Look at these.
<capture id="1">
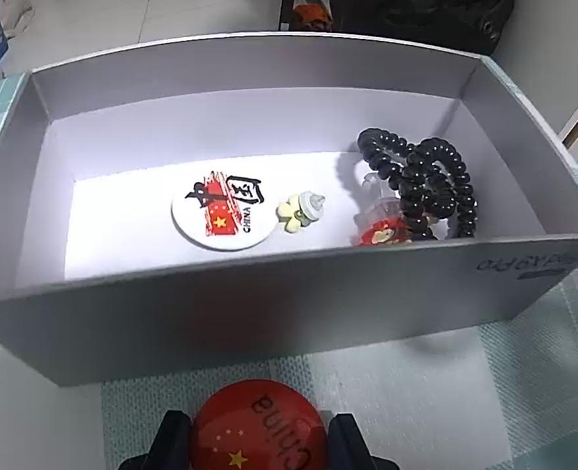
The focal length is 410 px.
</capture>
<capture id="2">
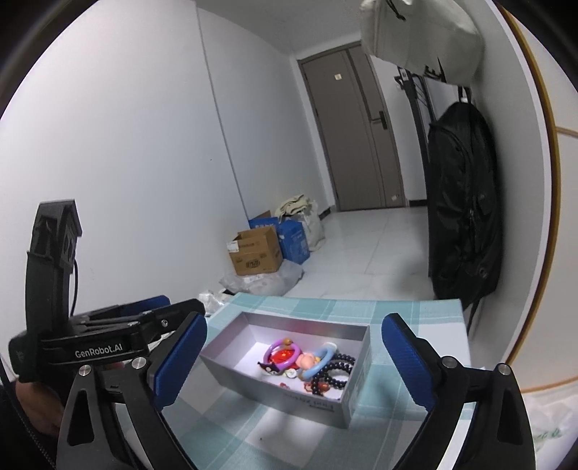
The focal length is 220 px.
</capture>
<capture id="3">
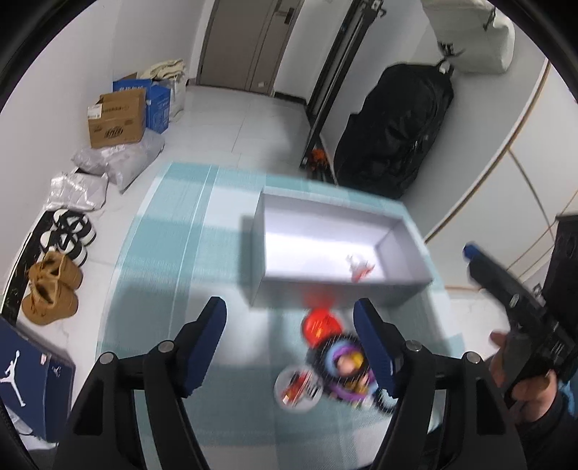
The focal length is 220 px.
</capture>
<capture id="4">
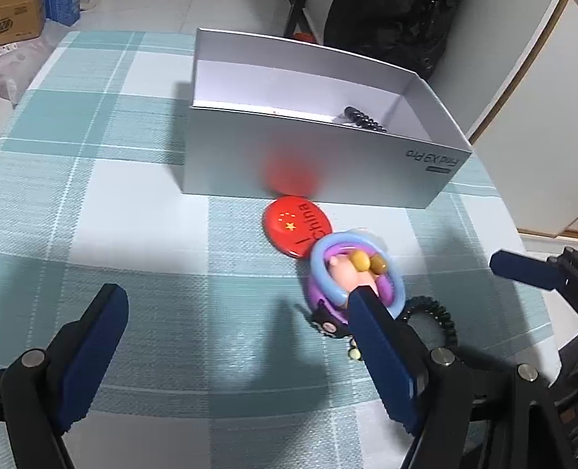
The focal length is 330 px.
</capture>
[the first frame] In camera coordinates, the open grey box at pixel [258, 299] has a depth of 8.9 cm.
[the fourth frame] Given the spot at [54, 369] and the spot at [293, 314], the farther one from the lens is the spot at [293, 314].
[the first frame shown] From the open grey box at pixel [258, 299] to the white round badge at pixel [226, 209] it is 7.1 cm.
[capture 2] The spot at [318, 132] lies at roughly 227.9 cm from the camera.
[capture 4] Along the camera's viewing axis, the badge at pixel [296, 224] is 18.8 cm out.
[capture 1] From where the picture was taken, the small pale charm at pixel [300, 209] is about 16.1 cm away.
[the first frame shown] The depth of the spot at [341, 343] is 12.8 cm.
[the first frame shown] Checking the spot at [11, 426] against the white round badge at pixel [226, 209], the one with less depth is the spot at [11, 426].
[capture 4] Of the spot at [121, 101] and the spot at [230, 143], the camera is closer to the spot at [230, 143].
